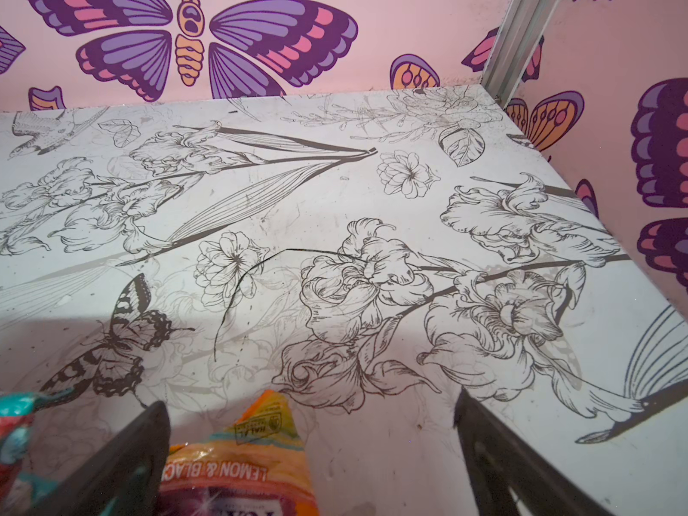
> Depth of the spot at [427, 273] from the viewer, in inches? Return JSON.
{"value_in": 8.6}
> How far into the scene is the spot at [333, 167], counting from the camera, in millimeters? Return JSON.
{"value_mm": 282}
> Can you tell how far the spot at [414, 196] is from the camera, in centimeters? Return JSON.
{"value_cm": 26.5}
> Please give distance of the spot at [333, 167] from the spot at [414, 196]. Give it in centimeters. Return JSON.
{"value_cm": 8.0}
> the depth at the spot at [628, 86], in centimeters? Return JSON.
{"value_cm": 28.9}
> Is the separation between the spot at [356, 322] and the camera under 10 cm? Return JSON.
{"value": false}
